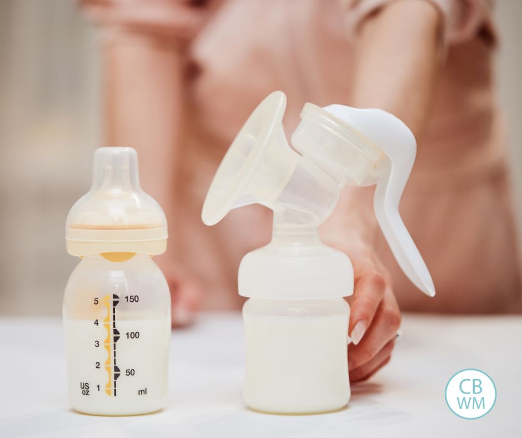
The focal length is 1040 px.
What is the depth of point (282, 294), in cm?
59.4
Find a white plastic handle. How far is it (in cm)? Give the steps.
Location: (391, 184)
Opposite edges: (371, 109), (424, 293)
Size in pixels = √((424 − 371)² + (293 − 109)²) = 191 px
Real size ≈ 11.4 cm
Distance = focal length × real size ÷ size in pixels = 1040 × 11.4 ÷ 191 = 62.1 cm
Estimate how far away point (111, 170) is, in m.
0.619
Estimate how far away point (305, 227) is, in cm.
61.5
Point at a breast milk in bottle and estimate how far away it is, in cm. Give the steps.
Location: (116, 294)
Opposite edges: (114, 147), (119, 414)
Size in pixels = √((119 − 114)² + (414 − 147)²) = 267 px
Real size ≈ 15.5 cm
Distance = focal length × real size ÷ size in pixels = 1040 × 15.5 ÷ 267 = 60.4 cm
